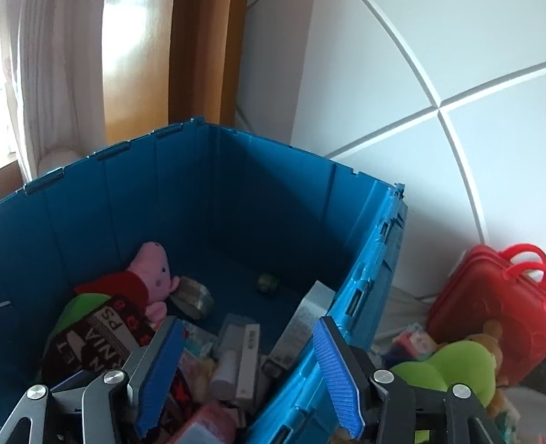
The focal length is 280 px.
Of the green plush located at (450, 370) and the blue plastic crate located at (364, 301), the one sitting further away is the green plush.
Of the pink pig plush located at (153, 270) and the long grey box located at (248, 356), the one sitting further away is the pink pig plush.
Of the white tiled floor located at (436, 52) and the spot at pixel (71, 234), the one sitting further away is the white tiled floor located at (436, 52).
